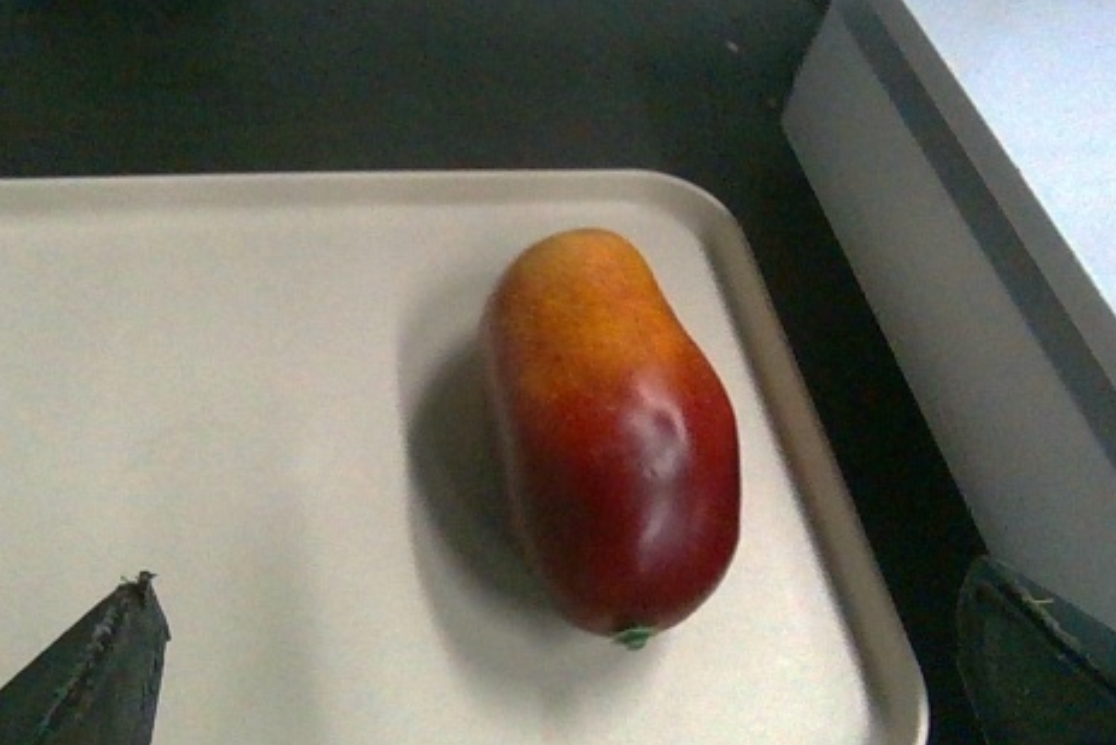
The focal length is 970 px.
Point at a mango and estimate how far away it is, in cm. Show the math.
Pixel: (608, 432)
Endpoints: (503, 457), (732, 411)
Size in the image = sqrt((732 - 503)**2 + (457 - 411)**2) = 234 px
Real size ~ 5.7 cm
Distance = focal length * real size / size in the image = 970 * 5.7 / 234 = 23.6 cm
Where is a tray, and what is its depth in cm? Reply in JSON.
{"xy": [37, 408], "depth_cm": 27.8}
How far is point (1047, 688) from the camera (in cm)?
8.5
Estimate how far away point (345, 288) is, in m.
0.314
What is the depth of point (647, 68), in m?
0.404
